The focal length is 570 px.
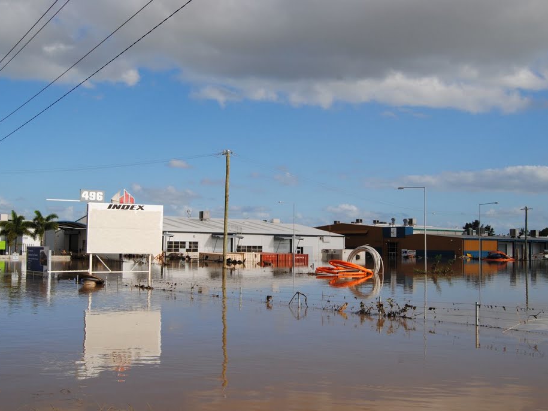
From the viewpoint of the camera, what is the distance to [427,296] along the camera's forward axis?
3301 cm

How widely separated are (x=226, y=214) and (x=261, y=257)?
93.6ft

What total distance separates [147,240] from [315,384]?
89.9 feet

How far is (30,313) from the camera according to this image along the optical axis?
2300 cm

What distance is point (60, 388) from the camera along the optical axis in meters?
11.9

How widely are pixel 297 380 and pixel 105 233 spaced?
88.6 feet

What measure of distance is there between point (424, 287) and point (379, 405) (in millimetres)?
29535

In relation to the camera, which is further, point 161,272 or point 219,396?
point 161,272

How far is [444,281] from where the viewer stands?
46.5 metres

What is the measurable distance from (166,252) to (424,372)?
65.9 metres

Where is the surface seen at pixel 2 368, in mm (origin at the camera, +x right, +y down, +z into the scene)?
(-6520, 3910, 13581)

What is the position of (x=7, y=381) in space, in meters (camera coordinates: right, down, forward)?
(-5.86, 3.88, 12.42)

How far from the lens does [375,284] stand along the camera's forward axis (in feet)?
142

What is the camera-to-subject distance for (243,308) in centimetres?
2541

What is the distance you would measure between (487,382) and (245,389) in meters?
5.62

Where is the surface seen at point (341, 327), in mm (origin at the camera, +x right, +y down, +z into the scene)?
(2472, 4458, 20754)

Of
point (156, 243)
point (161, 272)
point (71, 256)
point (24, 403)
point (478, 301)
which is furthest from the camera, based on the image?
point (71, 256)

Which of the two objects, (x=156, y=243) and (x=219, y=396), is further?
(x=156, y=243)

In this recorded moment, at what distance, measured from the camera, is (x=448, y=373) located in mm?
13932

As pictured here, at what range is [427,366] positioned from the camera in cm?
1466

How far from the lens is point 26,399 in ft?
36.6

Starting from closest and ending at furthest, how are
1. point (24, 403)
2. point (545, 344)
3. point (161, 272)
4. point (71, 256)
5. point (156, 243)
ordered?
point (24, 403) < point (545, 344) < point (156, 243) < point (161, 272) < point (71, 256)

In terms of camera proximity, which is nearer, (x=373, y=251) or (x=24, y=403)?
(x=24, y=403)
